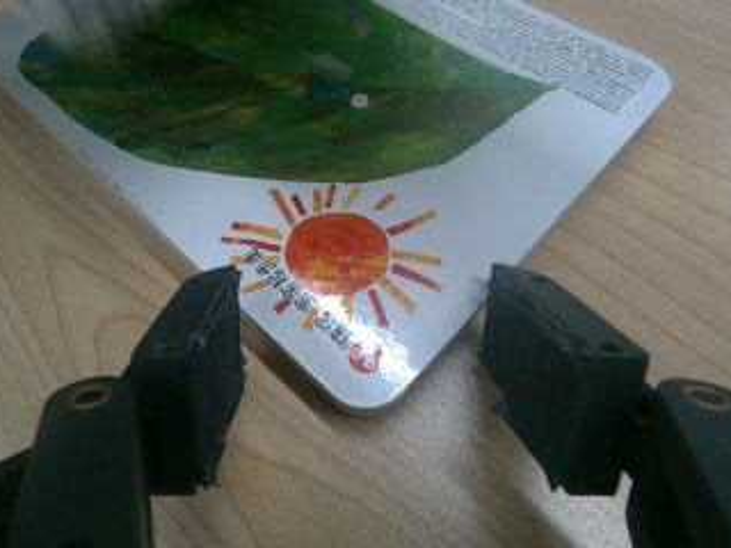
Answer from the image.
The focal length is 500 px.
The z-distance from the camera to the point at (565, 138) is 13.3 centimeters.
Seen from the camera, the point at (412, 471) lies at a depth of 10.0 centimeters.
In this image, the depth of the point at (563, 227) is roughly 13.0 centimeters.
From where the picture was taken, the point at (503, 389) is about 8.7 centimeters away.
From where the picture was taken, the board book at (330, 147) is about 12.1 centimeters away.
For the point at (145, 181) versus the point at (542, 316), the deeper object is the point at (145, 181).
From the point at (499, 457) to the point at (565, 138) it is 8.3 centimeters.
